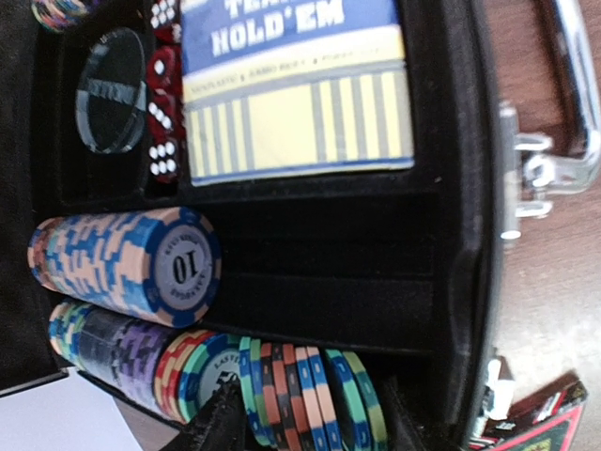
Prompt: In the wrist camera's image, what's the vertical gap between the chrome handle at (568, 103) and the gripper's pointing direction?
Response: Seen from the wrist camera, the chrome handle at (568, 103) sits off the gripper axis vertically, at 9.4 centimetres up.

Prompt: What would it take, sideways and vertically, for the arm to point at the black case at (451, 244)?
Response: To face the black case at (451, 244) head-on, the hand should translate 2.8 centimetres right and 5.9 centimetres up.

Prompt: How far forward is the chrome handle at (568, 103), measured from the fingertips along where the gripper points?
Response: In the gripper's forward direction, the gap from the tips to the chrome handle at (568, 103) measures 1.6 centimetres.

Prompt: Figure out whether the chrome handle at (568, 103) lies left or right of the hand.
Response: The chrome handle at (568, 103) lies to the gripper's right.

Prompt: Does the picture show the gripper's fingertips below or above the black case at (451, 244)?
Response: The gripper's fingertips appear below the black case at (451, 244) in the picture.

